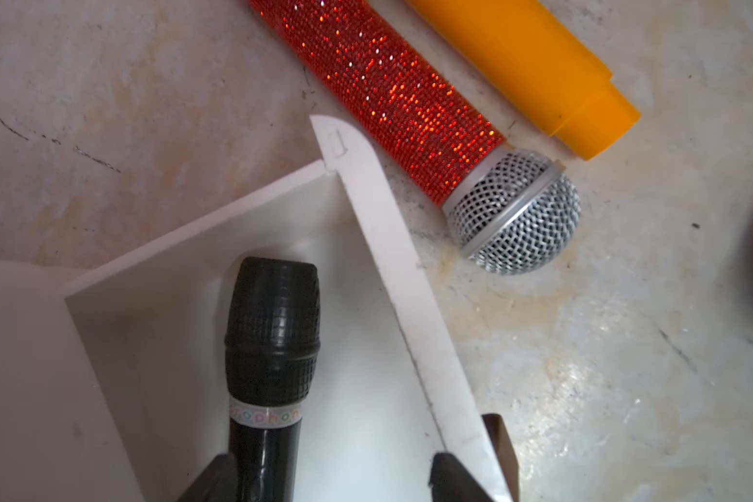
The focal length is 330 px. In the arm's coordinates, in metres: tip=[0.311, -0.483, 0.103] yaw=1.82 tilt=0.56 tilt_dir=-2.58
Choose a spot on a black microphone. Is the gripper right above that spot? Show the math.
Black microphone: at (272, 341)
Going straight down, the gripper lands at: (360, 394)
Offset right in the image ≈ -0.032 m
Offset up in the image ≈ 0.032 m
Image right, in the arm's axes = (cos(yaw), sin(yaw)) = (cos(1.82), sin(1.82)) = (-0.247, 0.969)
Image up, in the arm's axes = (-sin(yaw), cos(yaw)) = (-0.969, -0.247)
Move = offset right · image right + offset up · image up = -0.032 · (-0.247, 0.969) + 0.032 · (-0.969, -0.247) = (-0.023, -0.039) m
Target = tip + move = (0.311, -0.483) + (-0.023, -0.039) = (0.288, -0.522) m
Distance to move = √((-0.023)² + (-0.039)²) = 0.045 m
Lined up (within 0.02 m)? 0.045 ≥ 0.02, so no
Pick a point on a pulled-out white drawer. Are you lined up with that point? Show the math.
Pulled-out white drawer: at (390, 250)
Going straight down, the gripper lands at: (360, 394)
Offset right in the image ≈ 0.018 m
Offset up in the image ≈ 0.062 m
Image right, in the arm's axes = (cos(yaw), sin(yaw)) = (cos(1.82), sin(1.82)) = (-0.247, 0.969)
Image up, in the arm's axes = (-sin(yaw), cos(yaw)) = (-0.969, -0.247)
Move = offset right · image right + offset up · image up = 0.018 · (-0.247, 0.969) + 0.062 · (-0.969, -0.247) = (-0.065, 0.002) m
Target = tip + move = (0.311, -0.483) + (-0.065, 0.002) = (0.246, -0.481) m
Distance to move = √((-0.065)² + 0.002²) = 0.065 m
Lined up (within 0.02 m)? 0.065 ≥ 0.02, so no
